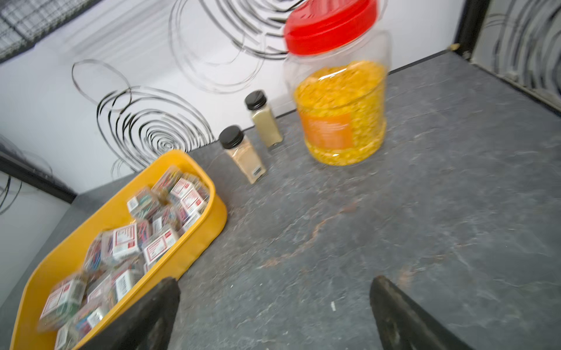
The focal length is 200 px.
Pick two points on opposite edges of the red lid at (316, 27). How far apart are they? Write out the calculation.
True size ~ 9.5 cm
Endpoints: (284, 27), (370, 27)
Apparent size = 370 - 284 = 86 px
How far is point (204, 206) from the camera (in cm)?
36.8
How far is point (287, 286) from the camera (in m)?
0.260
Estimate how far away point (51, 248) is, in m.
0.532
